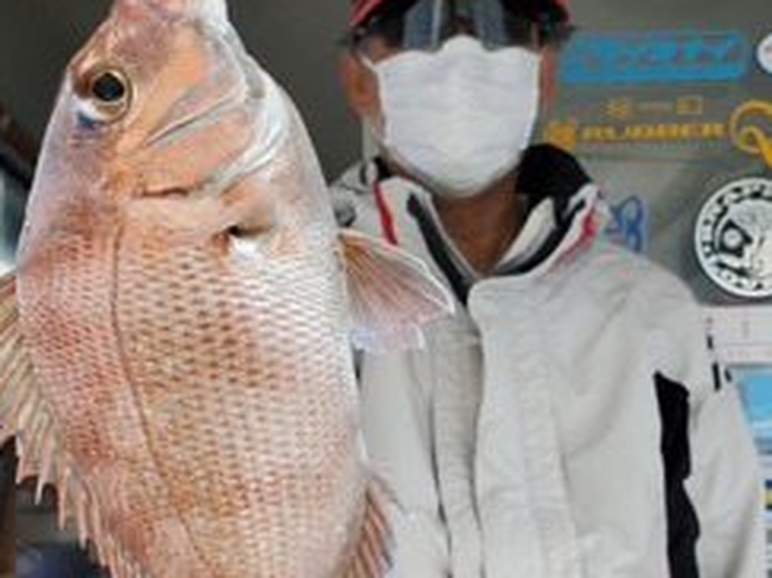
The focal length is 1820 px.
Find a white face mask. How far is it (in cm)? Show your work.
Location: (459, 112)
Endpoints: (376, 128), (538, 96)
Size in pixels = sqrt((538 - 376)^2 + (128 - 96)^2) = 165 px
True size ≈ 13.7 cm
Distance from the camera = focal length * true size / size in pixels = 1820 * 13.7 / 165 = 151.1 cm
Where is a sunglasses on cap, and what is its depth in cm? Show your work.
Location: (455, 20)
Endpoints: (354, 30), (551, 20)
Size in pixels = sqrt((551 - 354)^2 + (30 - 20)^2) = 197 px
True size ≈ 16.7 cm
Distance from the camera = focal length * true size / size in pixels = 1820 * 16.7 / 197 = 154.3 cm
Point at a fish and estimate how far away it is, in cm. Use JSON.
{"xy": [217, 414], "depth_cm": 111.2}
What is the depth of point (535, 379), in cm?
154.5
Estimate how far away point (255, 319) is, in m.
1.098
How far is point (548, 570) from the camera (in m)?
1.512
